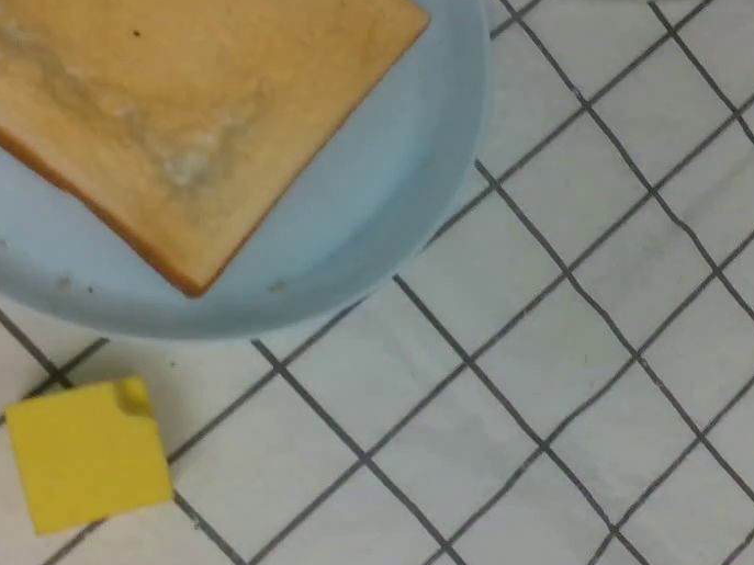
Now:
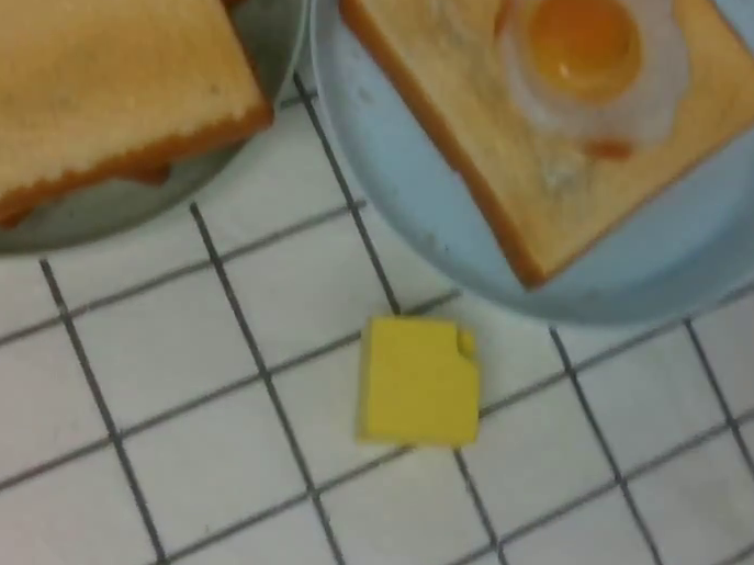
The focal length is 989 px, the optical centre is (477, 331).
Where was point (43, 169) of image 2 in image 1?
out of view
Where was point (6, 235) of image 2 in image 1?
out of view
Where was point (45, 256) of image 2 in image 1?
out of view
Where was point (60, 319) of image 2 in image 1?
out of view
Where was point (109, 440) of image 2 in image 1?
out of view
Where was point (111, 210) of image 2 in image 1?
out of view
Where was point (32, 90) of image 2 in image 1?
out of view
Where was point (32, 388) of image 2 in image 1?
out of view
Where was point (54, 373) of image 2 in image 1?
out of view
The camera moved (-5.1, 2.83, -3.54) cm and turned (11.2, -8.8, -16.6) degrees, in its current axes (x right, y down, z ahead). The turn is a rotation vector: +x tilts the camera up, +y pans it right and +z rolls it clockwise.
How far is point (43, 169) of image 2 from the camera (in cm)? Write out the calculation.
Match in image 1: out of view, so can't triangulate
Estimated depth ≈ 28.3 cm
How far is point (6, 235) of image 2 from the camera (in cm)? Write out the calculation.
Match in image 1: out of view, so can't triangulate
Estimated depth ≈ 30.1 cm
